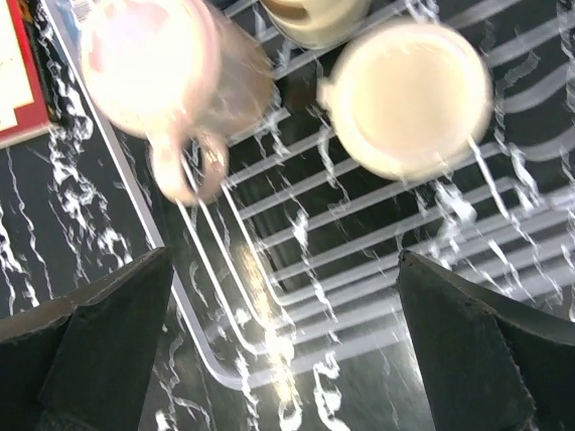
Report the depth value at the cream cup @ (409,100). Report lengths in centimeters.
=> Around 20.6 centimeters
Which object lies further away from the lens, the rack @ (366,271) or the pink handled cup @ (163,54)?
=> The rack
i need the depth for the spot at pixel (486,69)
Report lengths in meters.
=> Around 0.293 meters
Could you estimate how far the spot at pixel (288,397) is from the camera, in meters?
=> Around 0.362 meters
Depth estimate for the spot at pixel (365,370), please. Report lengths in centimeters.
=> Around 34.3 centimeters
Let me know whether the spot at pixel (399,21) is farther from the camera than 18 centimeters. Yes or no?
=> Yes
